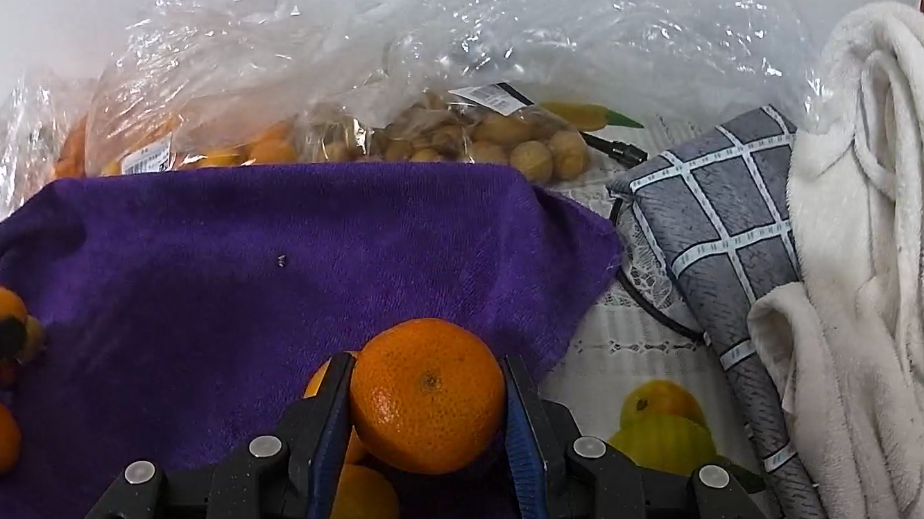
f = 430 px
Which is farther away in this picture, the grey checked cloth or the mandarin?
Answer:
grey checked cloth
How much jaw opening does the mandarin require, in inches? Just the number.
Answer:
1.5
